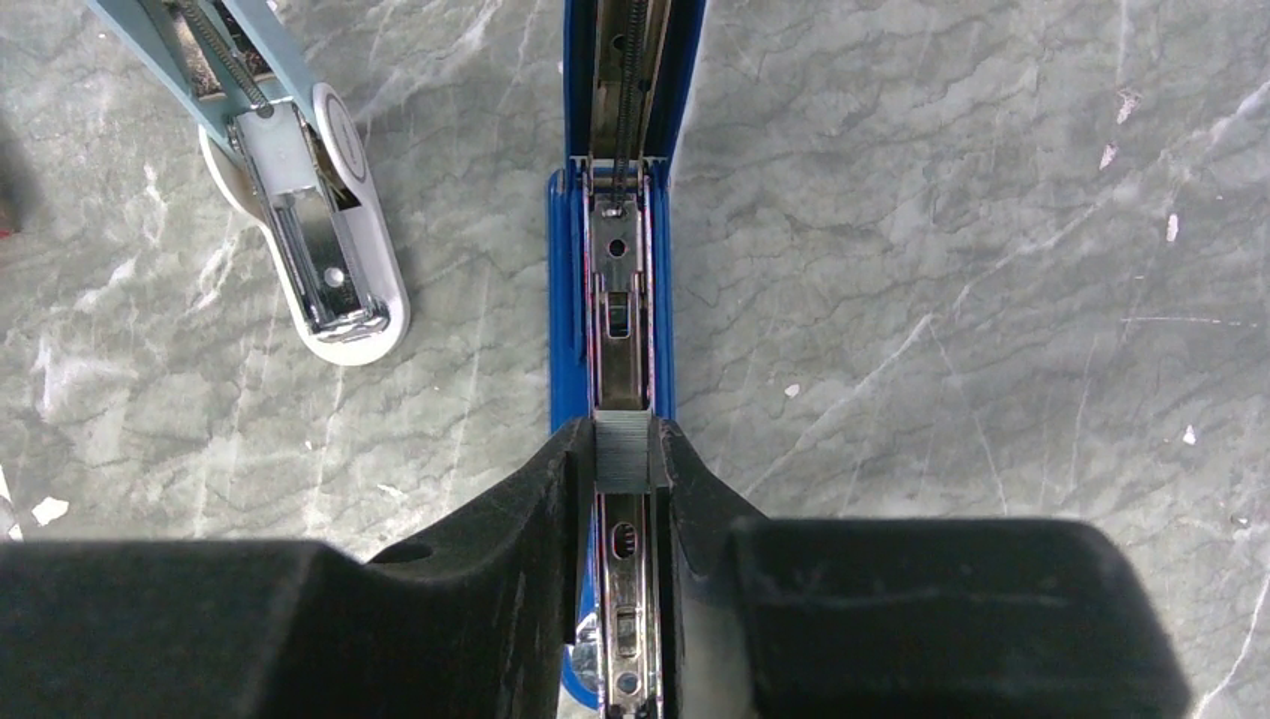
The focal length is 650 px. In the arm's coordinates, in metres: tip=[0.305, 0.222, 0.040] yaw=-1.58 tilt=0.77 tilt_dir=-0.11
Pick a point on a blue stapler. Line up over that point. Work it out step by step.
Blue stapler: pixel (628, 36)
Going straight down, the gripper lands at: (621, 437)
Offset right in the image ≈ -0.001 m
Offset up in the image ≈ 0.078 m
Image right, in the arm's axes = (cos(yaw), sin(yaw)) = (cos(-1.58), sin(-1.58)) = (-0.009, -1.000)
Image up, in the arm's axes = (-sin(yaw), cos(yaw)) = (1.000, -0.009)
Move = offset right × image right + offset up × image up = -0.001 × (-0.009, -1.000) + 0.078 × (1.000, -0.009) = (0.078, 0.000) m
Goal = tip + move = (0.305, 0.222) + (0.078, 0.000) = (0.383, 0.222) m
Distance to move = √(0.078² + 0.000²) = 0.078 m
Lined up before the move (within 0.02 m)? 0.078 ≥ 0.02, so no
